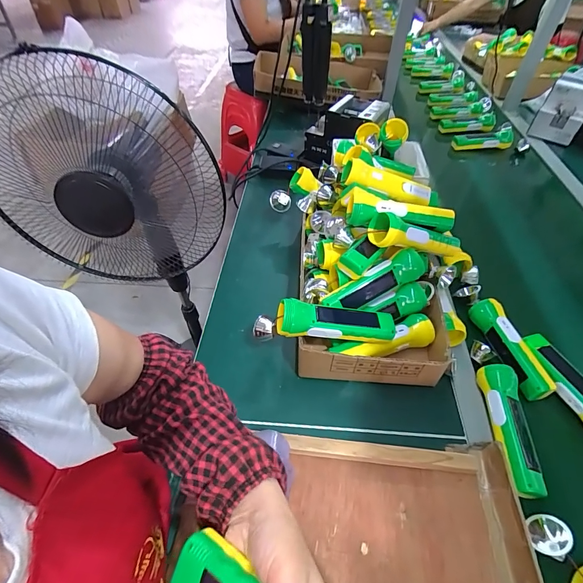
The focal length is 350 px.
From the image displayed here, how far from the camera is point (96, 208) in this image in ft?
1.950

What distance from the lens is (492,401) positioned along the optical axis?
478 mm

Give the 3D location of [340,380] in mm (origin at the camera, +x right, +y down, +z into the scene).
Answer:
(75, 135, 525)

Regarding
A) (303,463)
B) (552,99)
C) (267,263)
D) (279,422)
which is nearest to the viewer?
(303,463)

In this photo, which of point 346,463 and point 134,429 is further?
point 346,463

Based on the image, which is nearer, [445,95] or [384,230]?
[384,230]

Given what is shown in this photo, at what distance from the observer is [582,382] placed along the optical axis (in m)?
0.506

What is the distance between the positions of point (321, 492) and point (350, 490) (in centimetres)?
3.7

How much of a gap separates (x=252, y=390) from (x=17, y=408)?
1.194 feet

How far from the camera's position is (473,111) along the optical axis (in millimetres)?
1181

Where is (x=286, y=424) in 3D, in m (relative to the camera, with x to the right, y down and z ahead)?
(-0.007, 0.186, 0.483)

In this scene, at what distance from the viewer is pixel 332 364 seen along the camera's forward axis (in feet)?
1.589

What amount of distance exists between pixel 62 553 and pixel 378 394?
419mm

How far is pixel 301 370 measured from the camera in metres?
0.518

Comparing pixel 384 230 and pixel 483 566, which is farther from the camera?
pixel 384 230

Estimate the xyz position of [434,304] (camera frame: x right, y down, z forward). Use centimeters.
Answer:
(22.9, 2.1, 55.2)

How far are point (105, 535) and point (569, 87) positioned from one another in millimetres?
1397

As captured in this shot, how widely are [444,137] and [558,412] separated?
93.1cm

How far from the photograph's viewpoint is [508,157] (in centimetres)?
107.1

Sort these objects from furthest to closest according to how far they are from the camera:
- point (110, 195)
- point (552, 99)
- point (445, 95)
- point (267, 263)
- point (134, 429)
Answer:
point (445, 95) → point (552, 99) → point (267, 263) → point (110, 195) → point (134, 429)

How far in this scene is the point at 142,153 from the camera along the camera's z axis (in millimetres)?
656

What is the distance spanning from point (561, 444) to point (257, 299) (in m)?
0.520

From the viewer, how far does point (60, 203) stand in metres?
0.594
